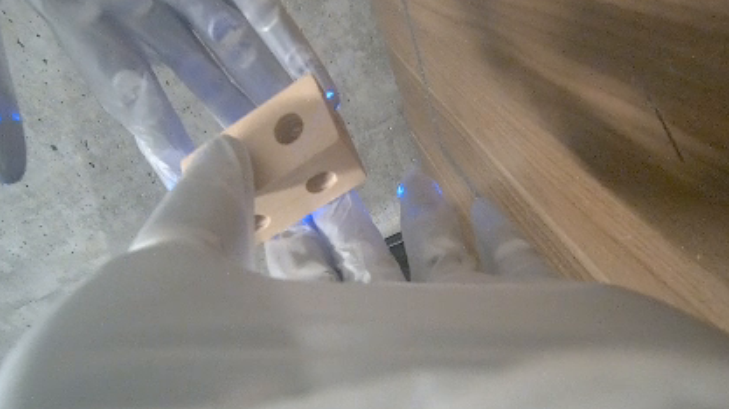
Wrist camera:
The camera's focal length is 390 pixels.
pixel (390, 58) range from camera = 0.702 metres.
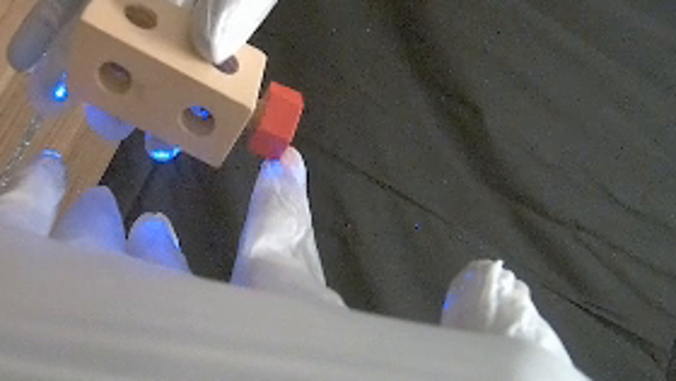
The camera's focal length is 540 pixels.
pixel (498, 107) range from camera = 0.874 metres.
